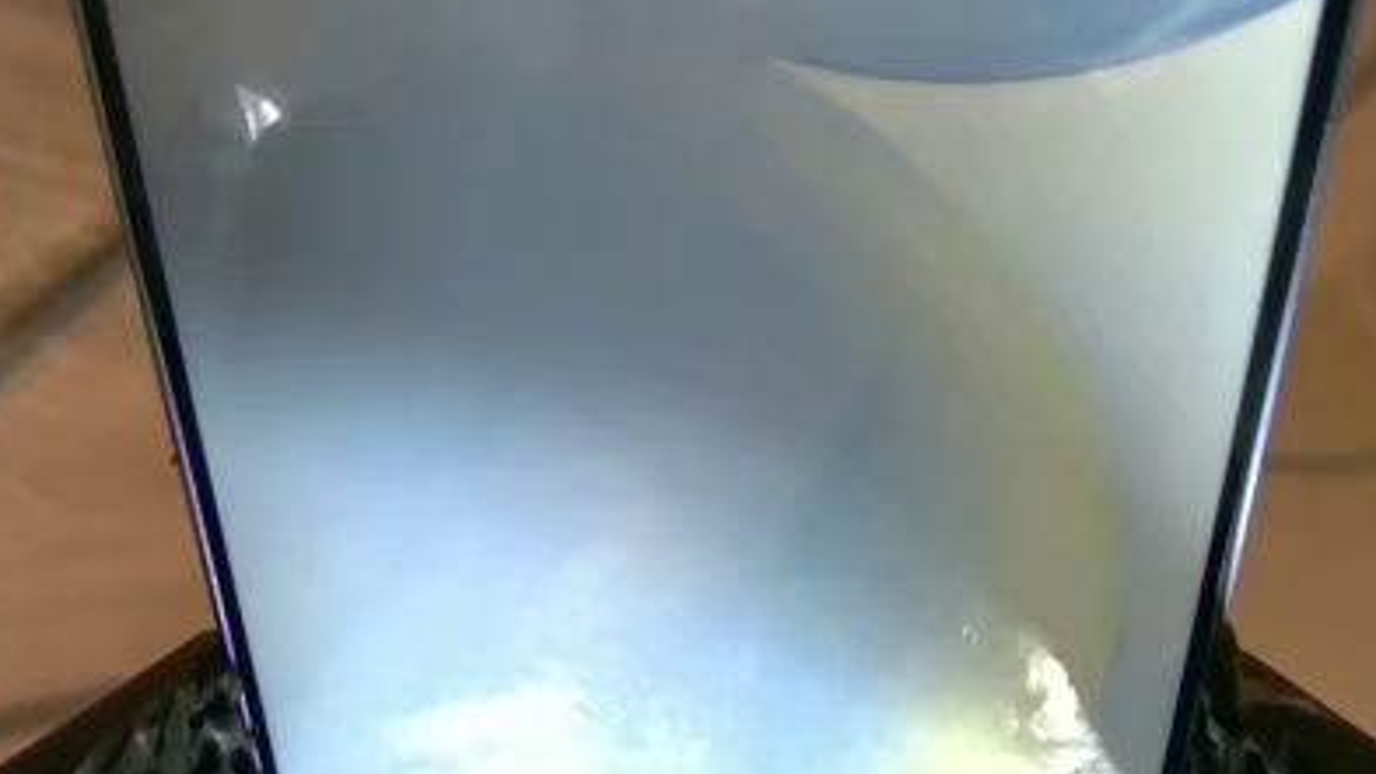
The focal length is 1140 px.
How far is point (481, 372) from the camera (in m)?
0.07
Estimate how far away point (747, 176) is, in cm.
7.0
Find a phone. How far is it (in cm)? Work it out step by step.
Location: (719, 26)
Edge pixels: (145, 294), (1293, 294)
Span in pixels = 1293 - 145 = 1148 px
True span ~ 7.3 cm
Depth = focal length * true span / span in pixels = 1140 * 7.3 / 1148 = 7.2 cm
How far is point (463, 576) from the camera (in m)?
0.08
